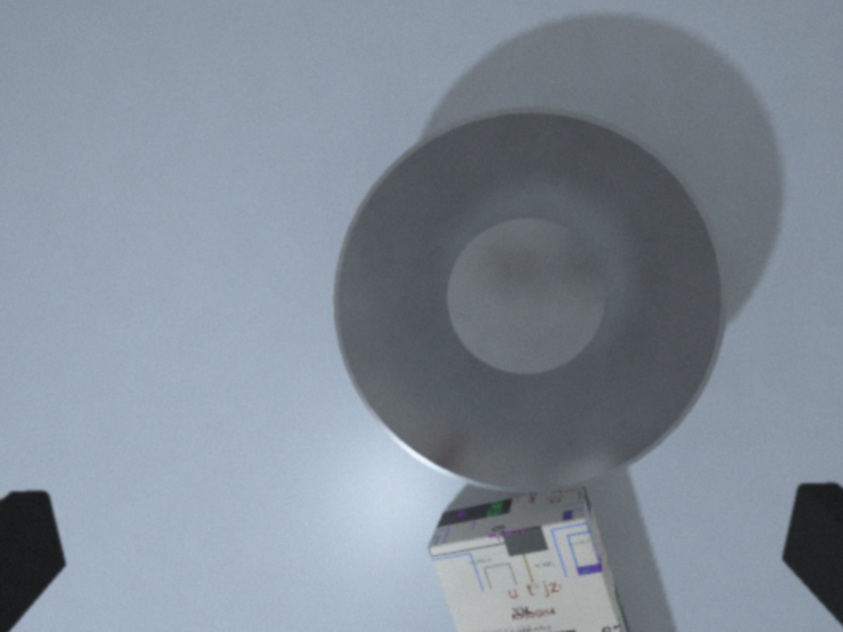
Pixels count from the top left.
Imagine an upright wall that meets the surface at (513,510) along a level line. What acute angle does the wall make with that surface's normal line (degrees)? 90 deg
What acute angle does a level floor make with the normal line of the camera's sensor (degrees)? 74 deg
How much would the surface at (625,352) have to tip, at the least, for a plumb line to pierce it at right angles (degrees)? 52 deg
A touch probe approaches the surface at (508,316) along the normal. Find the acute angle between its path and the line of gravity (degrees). 0 deg
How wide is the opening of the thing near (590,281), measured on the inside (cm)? 17.2 cm
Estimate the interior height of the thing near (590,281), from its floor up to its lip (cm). 5.8 cm
